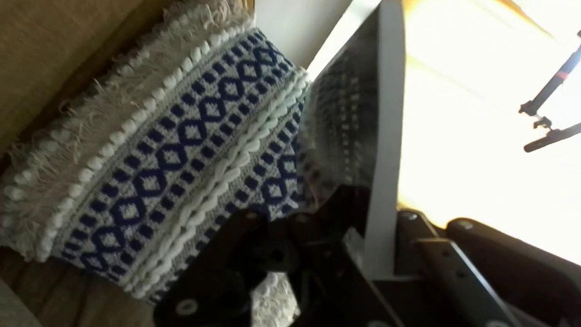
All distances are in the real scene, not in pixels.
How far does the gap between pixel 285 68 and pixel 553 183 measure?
4.937ft

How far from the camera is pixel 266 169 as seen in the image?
0.48m

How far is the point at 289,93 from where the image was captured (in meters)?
0.52

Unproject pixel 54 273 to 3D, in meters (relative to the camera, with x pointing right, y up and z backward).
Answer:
(-0.337, -0.154, -0.471)

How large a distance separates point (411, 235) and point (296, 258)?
0.129ft

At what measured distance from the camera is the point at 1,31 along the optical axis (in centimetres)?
27.4

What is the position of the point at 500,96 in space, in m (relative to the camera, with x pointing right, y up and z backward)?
(0.899, 0.297, -1.441)

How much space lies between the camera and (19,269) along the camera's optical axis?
45.6 cm

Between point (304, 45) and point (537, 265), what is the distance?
159.8 cm

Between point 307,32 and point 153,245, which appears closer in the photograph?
point 153,245

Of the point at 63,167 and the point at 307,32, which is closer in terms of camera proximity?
the point at 63,167

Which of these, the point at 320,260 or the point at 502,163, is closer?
the point at 320,260

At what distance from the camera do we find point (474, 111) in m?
1.46

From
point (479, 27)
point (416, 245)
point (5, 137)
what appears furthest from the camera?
point (479, 27)

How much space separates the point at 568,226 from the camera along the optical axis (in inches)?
58.74

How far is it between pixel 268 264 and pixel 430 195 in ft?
5.14

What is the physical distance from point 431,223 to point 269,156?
1.206 ft

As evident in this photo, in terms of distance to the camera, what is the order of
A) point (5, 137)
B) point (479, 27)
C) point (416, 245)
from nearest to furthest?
point (416, 245), point (5, 137), point (479, 27)

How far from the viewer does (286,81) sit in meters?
0.53

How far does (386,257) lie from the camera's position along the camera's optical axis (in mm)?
119

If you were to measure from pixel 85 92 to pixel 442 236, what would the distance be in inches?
17.85

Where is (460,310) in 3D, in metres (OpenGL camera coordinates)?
(0.037, -0.032, -0.074)

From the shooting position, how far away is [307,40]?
1572mm
